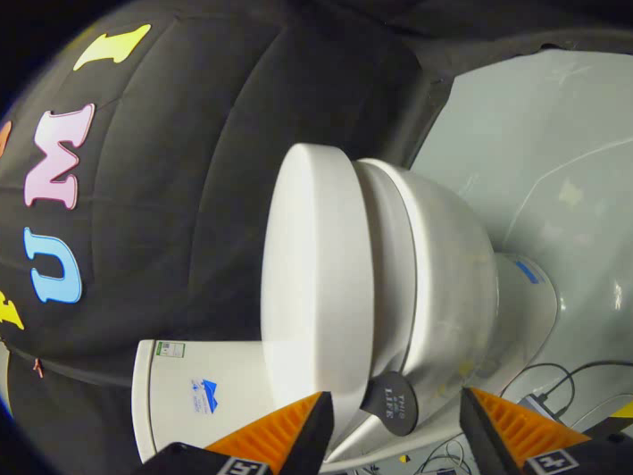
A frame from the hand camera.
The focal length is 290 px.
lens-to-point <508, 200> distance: 50.0 cm
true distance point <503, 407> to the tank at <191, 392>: 48.6 cm
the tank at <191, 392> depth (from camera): 40.2 cm
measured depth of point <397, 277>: 17.6 cm
